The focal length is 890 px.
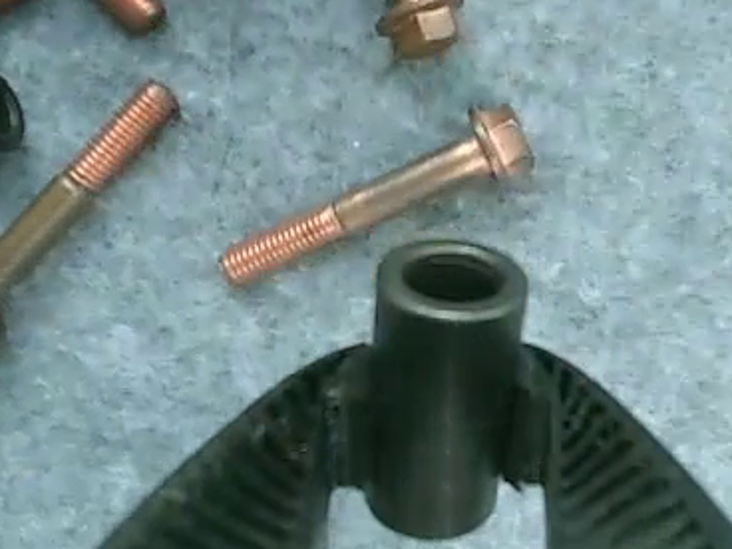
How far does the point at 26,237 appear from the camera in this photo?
0.210 meters

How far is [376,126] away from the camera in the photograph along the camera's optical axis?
20.7 cm

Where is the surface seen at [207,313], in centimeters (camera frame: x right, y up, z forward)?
(-3.6, -0.9, 21.7)

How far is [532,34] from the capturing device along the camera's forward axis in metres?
0.201

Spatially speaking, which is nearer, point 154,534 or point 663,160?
point 154,534

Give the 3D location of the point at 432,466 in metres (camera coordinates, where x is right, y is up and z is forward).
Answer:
(0.008, -0.024, 0.114)

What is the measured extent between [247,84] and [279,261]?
42mm

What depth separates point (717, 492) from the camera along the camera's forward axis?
210 millimetres

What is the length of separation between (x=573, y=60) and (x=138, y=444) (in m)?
0.135

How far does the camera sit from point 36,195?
0.211 m

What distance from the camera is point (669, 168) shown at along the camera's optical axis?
20.1 cm

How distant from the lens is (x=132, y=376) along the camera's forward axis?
0.724 ft

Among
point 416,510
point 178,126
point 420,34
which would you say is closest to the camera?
point 416,510

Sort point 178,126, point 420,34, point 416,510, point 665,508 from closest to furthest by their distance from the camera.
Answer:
point 665,508 → point 416,510 → point 420,34 → point 178,126

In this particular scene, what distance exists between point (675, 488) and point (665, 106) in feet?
0.418

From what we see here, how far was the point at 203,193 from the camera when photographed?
21.4 cm

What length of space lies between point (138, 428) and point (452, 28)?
0.385 feet

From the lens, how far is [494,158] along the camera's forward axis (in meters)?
0.191

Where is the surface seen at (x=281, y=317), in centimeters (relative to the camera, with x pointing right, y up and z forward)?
(-1.9, -1.0, 21.5)

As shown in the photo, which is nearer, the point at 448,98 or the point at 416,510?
the point at 416,510

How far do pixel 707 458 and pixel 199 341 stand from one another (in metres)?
0.123

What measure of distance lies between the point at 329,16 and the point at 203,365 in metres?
0.086

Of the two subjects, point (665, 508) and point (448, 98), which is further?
point (448, 98)
